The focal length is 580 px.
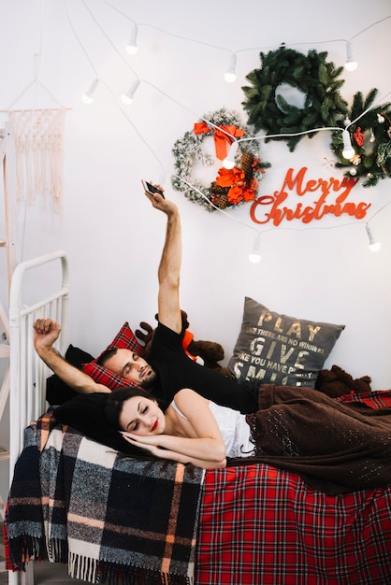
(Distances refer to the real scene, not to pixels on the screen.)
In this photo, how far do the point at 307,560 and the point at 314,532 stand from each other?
3.7 inches

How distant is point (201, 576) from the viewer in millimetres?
1838

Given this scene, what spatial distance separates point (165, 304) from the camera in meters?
2.48

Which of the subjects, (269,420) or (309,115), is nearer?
(269,420)

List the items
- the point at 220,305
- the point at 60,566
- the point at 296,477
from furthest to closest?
the point at 220,305
the point at 60,566
the point at 296,477

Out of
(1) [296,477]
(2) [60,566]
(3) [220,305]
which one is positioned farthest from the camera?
(3) [220,305]

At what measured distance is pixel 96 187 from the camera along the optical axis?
2.86 m

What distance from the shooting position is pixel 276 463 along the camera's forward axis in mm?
1941

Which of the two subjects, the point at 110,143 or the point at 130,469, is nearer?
the point at 130,469

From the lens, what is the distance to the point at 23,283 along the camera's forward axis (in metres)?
2.97

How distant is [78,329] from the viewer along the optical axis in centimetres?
294

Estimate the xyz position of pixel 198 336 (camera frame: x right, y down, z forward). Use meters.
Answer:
(0.02, 0.22, 2.86)

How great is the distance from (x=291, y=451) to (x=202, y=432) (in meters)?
0.32

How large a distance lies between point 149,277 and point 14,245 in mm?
762

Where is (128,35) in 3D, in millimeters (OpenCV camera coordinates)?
(-320, -1232, 2768)

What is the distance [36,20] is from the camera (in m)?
2.82

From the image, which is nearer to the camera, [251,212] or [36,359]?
[36,359]

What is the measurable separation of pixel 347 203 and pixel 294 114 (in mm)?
461

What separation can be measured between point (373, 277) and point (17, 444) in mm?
1664

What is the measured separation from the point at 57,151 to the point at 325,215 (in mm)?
1332

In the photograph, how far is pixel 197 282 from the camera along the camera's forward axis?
2.83 metres

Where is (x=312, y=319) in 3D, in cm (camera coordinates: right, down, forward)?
(55, 13, 272)

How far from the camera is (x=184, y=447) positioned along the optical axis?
1.95 metres
